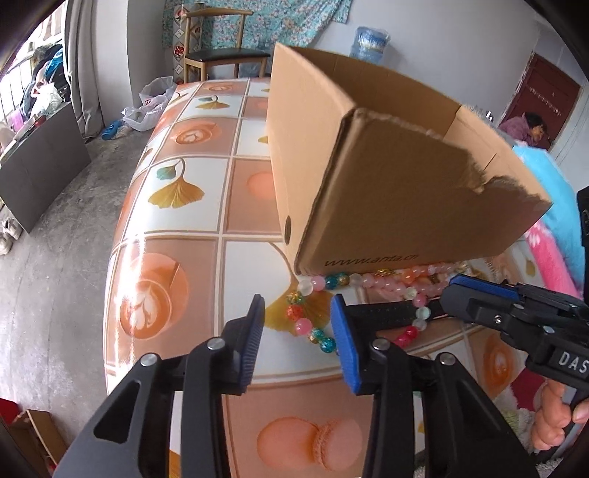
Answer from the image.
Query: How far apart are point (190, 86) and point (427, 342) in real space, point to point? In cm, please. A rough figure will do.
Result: 56 centimetres
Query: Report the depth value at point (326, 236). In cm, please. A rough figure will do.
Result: 11 centimetres
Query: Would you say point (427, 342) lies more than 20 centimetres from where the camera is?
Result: No
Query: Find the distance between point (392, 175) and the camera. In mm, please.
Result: 79 millimetres
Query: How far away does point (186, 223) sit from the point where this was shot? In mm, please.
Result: 158 millimetres
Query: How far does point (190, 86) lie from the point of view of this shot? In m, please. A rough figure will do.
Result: 0.35 metres
